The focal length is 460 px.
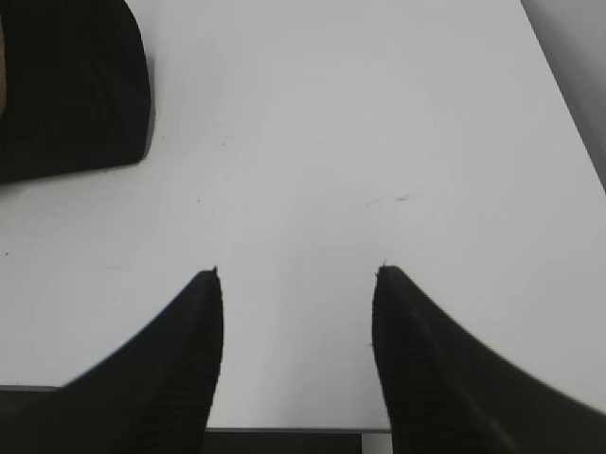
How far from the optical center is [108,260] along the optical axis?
371mm

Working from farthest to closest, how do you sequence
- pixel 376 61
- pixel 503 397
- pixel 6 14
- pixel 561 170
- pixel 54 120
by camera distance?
pixel 376 61 → pixel 561 170 → pixel 54 120 → pixel 6 14 → pixel 503 397

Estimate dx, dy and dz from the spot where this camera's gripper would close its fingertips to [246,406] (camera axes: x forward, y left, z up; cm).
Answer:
(19.2, 3.8, -10.6)

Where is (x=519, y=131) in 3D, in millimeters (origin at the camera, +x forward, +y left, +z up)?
(446, -204, 74)

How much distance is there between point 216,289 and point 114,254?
29.8cm

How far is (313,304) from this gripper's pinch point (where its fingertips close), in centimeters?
23.5

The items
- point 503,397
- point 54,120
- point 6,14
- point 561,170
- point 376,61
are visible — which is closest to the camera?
point 503,397

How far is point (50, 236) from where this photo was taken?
0.383 meters

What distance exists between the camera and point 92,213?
39.5cm

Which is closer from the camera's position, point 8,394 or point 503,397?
point 503,397

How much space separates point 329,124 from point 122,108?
0.612 feet

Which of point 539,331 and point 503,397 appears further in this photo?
point 539,331

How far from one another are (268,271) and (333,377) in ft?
0.307

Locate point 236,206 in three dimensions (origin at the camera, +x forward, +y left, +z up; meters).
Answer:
(0.399, 0.059, 0.003)

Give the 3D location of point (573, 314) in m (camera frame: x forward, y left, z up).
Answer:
(0.349, -0.200, -0.078)

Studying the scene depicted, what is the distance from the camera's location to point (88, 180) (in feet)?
1.358

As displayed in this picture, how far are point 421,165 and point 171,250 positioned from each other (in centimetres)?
23.1

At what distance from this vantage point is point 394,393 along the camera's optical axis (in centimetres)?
10.4

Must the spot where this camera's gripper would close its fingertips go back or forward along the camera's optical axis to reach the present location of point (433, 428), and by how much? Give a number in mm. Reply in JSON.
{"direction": "back", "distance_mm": 42}

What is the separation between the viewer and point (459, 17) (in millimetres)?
541

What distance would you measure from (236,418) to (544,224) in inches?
11.33

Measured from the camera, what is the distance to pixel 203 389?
0.099 m

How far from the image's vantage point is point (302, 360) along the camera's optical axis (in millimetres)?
329

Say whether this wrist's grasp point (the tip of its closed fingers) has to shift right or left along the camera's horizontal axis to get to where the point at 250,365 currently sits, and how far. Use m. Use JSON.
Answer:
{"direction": "left", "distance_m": 0.037}

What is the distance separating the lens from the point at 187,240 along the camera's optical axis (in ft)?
1.250

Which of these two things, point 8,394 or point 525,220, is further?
point 525,220

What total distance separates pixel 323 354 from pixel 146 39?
39.5cm
